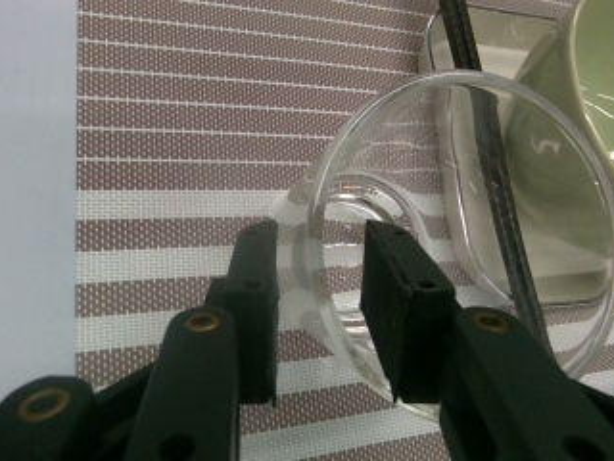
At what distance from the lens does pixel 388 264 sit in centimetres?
8.8

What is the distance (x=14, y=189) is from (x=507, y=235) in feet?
0.627

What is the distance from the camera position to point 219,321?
0.071 metres

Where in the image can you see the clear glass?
[457, 239]

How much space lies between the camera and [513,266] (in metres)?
0.176

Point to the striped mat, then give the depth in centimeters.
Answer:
(190, 145), 16.3 centimeters

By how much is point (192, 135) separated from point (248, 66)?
0.142 feet

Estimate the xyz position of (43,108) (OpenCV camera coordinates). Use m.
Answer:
(-0.098, -0.045, 0.146)

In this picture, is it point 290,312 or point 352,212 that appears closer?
point 290,312

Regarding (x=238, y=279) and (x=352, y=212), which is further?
(x=352, y=212)

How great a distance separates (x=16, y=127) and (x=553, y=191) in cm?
20.5

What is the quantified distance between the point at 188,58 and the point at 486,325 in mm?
155

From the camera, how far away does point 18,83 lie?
0.476 feet

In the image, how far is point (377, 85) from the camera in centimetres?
20.4

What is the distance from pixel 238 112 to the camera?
17.4cm

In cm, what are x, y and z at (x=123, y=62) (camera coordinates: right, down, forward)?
(-7.4, -6.8, 16.1)

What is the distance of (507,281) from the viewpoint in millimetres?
182

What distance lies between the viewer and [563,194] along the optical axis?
16.8cm

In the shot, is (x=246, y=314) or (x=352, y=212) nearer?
(x=246, y=314)
